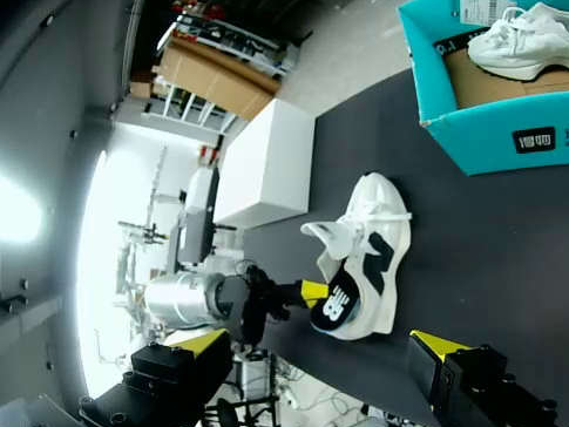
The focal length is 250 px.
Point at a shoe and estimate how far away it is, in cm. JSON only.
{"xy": [367, 243], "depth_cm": 37.4}
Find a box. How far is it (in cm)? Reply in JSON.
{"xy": [184, 67], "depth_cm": 226.7}
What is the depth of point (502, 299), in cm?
26.6
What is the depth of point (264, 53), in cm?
255.0
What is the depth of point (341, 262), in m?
0.391
